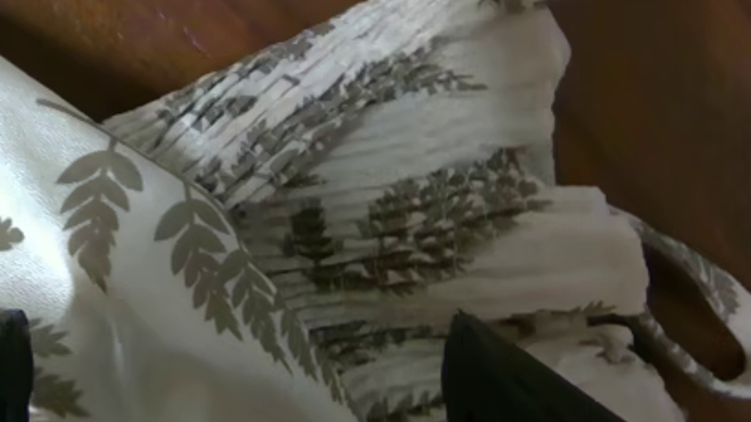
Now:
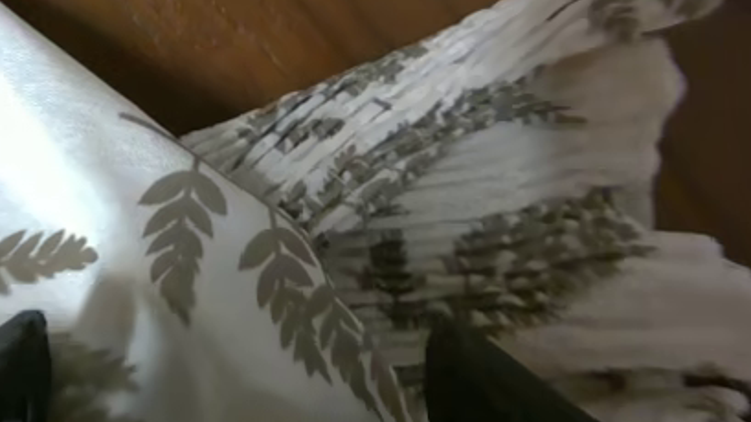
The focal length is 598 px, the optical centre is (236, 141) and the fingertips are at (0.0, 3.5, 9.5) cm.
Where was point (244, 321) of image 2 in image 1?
[157, 286]
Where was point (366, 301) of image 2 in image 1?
[289, 267]
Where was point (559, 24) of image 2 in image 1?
out of view
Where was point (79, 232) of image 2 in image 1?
[4, 214]
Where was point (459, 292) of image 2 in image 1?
[374, 253]
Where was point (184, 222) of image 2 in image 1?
[100, 199]
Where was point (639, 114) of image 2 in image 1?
[534, 79]
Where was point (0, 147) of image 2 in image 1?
out of view
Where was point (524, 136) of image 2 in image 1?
[429, 105]
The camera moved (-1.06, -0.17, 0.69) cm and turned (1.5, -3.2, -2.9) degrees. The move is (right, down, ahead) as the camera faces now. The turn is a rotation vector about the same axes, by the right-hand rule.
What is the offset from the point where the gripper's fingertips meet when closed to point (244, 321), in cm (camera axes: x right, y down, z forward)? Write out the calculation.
Match in image 1: (157, 286)
Lens distortion: small
With the camera's turn undone = (157, 286) rotated by (-1.5, 3.2, 2.9) degrees = (183, 298)
Shift in x = 183 - 244 = -61 px
Pixels from centre = 183 - 236 = -53 px
Depth = (focal length * move right - pixels from centre * move ahead) / shift = (598 * (-1.06) - (-53) * 0.69) / (-61) = (-633.88 - (-36.57)) / (-61) = -597.31 / (-61) = 9.8 cm
Right of the camera = (x - centre x) * depth / focal length = (244 - 236) * 9.8 / 598 = 0.1 cm
Down from the camera = (y - centre y) * depth / focal length = (321 - 141) * 9.8 / 598 = 2.9 cm
Offset = (right, down, depth) - fingertips = (0.1, 2.9, 9.8) - (0.0, 3.5, 9.5) = (0.1, -0.6, 0.3) cm
Between the fingers? maybe
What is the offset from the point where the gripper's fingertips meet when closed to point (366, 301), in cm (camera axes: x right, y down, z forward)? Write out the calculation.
Match in image 1: (289, 267)
Lens distortion: small
With the camera's turn undone = (289, 267) rotated by (-1.5, 3.2, 2.9) degrees = (316, 288)
Shift in x = 316 - 366 = -50 px
Pixels from centre = 316 - 236 = 80 px
Depth = (focal length * move right - pixels from centre * move ahead) / shift = (598 * (-1.06) - 80 * 0.69) / (-50) = (-633.88 - 55.2) / (-50) = -689.08 / (-50) = 13.8 cm
Right of the camera = (x - centre x) * depth / focal length = (366 - 236) * 13.8 / 598 = 3.0 cm
Down from the camera = (y - centre y) * depth / focal length = (301 - 141) * 13.8 / 598 = 3.7 cm
Offset = (right, down, depth) - fingertips = (3.0, 3.7, 13.8) - (0.0, 3.5, 9.5) = (3.0, 0.2, 4.3) cm
Between the fingers? no
